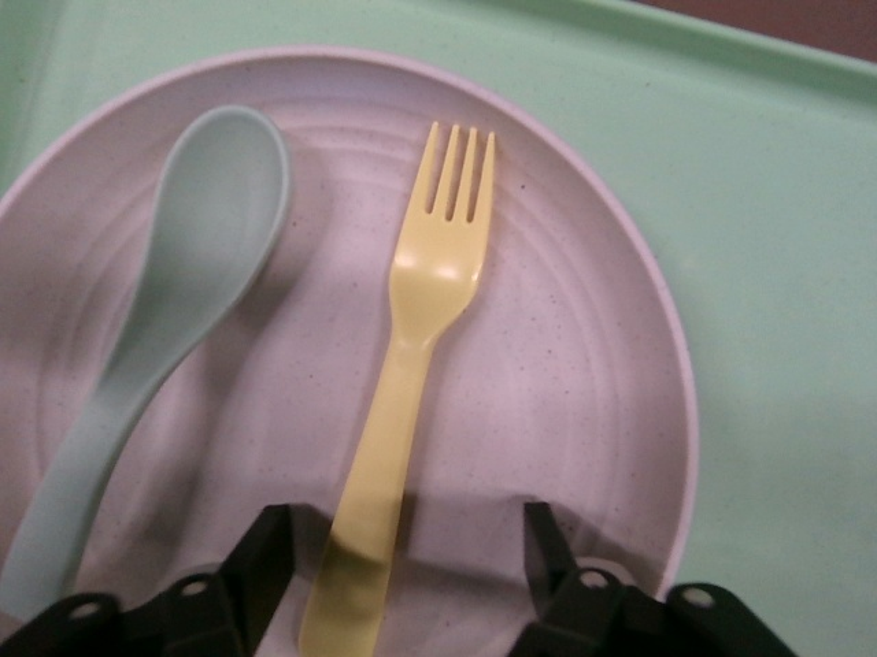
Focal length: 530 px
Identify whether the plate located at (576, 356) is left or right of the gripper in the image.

right

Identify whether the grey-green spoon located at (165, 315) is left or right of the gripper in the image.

left

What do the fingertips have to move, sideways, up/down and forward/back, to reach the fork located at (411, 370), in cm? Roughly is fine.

right 0 cm, then up 5 cm, then back 1 cm

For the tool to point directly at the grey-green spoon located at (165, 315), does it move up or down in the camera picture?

up

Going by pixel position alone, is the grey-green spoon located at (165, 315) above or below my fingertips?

above

